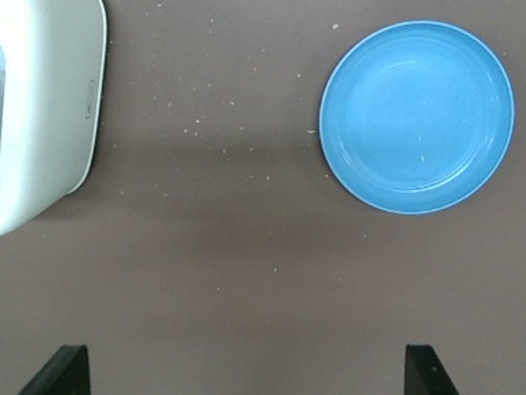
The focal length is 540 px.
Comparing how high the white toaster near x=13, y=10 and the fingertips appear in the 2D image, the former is higher.
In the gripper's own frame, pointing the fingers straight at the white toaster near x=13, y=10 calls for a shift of 18 centimeters left and 15 centimeters up.
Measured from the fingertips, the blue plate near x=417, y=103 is 43 centimeters away.
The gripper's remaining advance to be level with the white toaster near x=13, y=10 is 23 centimeters.
